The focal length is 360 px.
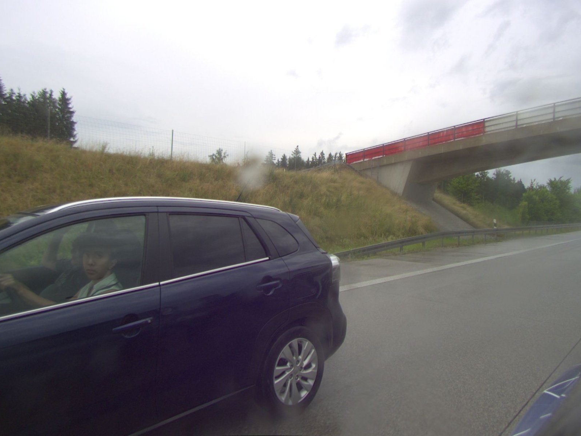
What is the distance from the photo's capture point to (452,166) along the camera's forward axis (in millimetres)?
29999

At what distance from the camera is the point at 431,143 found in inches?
1147

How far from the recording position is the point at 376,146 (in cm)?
3255

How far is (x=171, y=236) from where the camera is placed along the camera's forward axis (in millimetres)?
3294

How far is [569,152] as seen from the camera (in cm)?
2622

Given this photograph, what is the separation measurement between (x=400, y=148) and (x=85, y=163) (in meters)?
24.6

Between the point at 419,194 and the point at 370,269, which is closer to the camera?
the point at 370,269

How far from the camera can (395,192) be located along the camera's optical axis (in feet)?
103

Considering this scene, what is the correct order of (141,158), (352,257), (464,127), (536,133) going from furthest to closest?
(464,127) → (536,133) → (141,158) → (352,257)

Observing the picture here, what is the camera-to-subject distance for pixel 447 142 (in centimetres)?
2804

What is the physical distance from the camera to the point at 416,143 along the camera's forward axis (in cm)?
3008

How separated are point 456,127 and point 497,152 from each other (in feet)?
11.2

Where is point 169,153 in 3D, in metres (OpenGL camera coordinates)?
(-6.10, 3.13, -17.74)

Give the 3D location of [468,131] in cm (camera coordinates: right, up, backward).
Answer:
(1289, 610, -2720)

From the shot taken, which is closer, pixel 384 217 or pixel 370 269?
pixel 370 269

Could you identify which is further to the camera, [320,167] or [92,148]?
[320,167]

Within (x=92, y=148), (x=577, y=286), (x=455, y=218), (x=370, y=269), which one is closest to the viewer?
(x=577, y=286)

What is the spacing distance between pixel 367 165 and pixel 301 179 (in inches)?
463

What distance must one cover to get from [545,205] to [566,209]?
11.7 meters

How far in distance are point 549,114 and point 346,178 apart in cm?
1312

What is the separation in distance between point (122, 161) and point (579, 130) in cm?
2666

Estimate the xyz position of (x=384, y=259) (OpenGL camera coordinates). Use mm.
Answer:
(3177, -1362, -12608)

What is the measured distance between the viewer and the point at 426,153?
2920 centimetres
